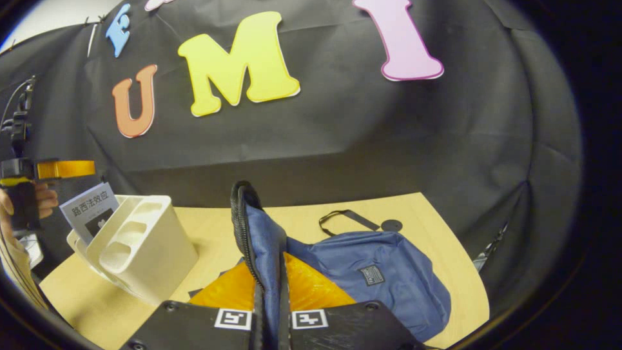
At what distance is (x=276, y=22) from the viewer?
410mm

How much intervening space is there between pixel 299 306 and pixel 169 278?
0.379 metres

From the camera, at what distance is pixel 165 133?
567 millimetres

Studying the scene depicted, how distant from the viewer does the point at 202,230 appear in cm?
52.3

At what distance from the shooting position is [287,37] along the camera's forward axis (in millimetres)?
427

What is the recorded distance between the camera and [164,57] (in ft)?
1.529

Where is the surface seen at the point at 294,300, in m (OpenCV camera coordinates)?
(-0.005, 0.069, 0.083)

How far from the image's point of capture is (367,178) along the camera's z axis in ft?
1.868

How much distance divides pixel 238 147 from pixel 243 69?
0.254 m

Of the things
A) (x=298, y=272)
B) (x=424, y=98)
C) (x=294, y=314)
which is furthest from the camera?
(x=424, y=98)

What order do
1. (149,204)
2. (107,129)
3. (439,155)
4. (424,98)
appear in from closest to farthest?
(149,204), (424,98), (439,155), (107,129)

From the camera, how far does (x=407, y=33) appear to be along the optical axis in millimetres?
350

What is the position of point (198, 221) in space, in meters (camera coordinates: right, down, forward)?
(-0.349, 0.175, 0.572)

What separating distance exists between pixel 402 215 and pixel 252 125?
49.5 centimetres

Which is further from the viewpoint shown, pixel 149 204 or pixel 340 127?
pixel 340 127

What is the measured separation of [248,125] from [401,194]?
0.513 metres

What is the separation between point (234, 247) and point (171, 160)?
16.61 inches

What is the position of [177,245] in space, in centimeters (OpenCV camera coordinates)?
(-26.9, 17.6, 34.2)

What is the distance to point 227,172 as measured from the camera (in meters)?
0.585

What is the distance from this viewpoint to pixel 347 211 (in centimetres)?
56.6

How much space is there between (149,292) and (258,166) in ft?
1.498

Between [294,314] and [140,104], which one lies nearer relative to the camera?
[294,314]

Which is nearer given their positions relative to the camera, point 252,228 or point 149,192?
point 252,228
